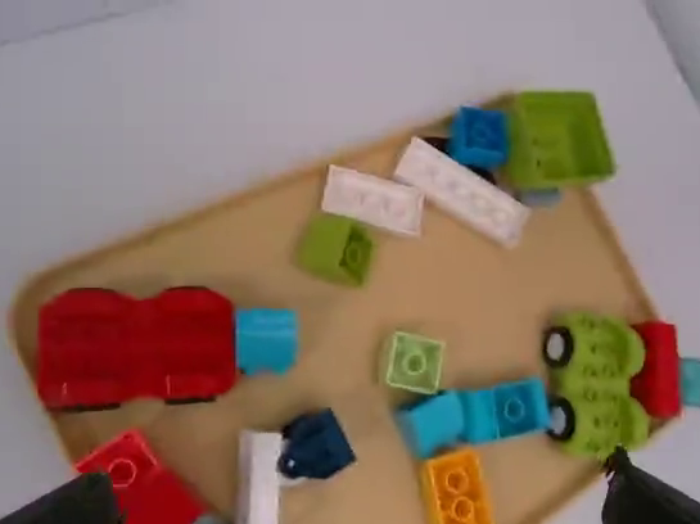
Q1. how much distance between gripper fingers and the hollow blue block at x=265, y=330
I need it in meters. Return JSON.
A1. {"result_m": 0.181}

